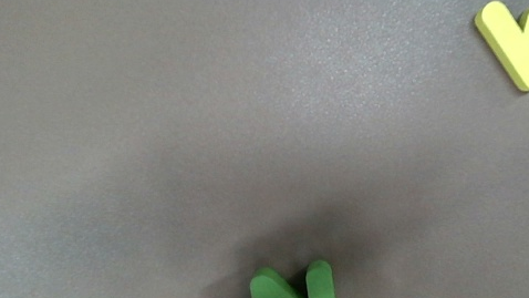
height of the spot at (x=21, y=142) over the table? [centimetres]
0.0
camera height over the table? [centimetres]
15.3
